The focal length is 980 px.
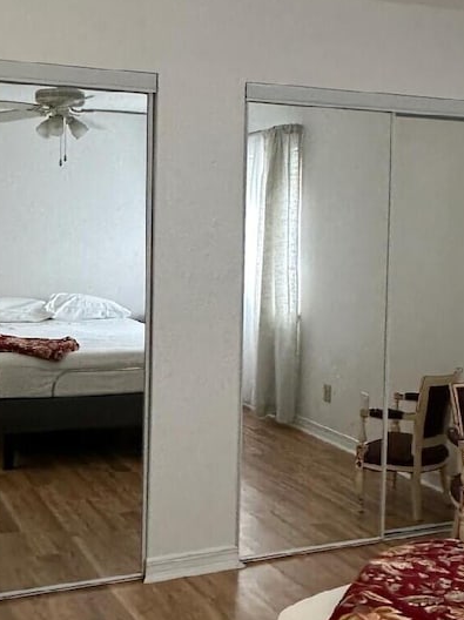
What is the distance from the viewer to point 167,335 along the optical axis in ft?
13.2

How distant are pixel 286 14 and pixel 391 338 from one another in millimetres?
1506

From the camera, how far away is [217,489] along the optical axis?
415 centimetres

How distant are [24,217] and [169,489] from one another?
126 centimetres

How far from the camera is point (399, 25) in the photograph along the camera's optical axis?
14.5 feet

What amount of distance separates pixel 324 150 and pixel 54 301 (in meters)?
1.37

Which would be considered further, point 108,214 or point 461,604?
point 108,214

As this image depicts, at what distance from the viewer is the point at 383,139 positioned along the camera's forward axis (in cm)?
445

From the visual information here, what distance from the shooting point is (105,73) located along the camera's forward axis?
382 centimetres

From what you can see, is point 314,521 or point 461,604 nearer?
point 461,604

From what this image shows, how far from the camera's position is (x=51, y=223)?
3.89 metres

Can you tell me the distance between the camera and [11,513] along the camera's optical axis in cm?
386

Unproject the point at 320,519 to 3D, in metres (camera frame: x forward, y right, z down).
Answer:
(4.47, 0.40, 0.96)

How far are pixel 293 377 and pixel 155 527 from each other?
0.93m

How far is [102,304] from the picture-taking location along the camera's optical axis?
3.97 meters

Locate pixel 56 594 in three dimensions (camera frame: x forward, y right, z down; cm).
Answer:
(386, -70, 113)

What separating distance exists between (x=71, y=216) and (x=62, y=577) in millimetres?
1449

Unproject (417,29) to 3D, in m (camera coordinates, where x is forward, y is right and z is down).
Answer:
(4.45, 0.83, -1.25)

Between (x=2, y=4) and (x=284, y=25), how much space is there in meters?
1.18

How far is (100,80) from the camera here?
3813mm

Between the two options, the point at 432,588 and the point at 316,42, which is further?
the point at 316,42
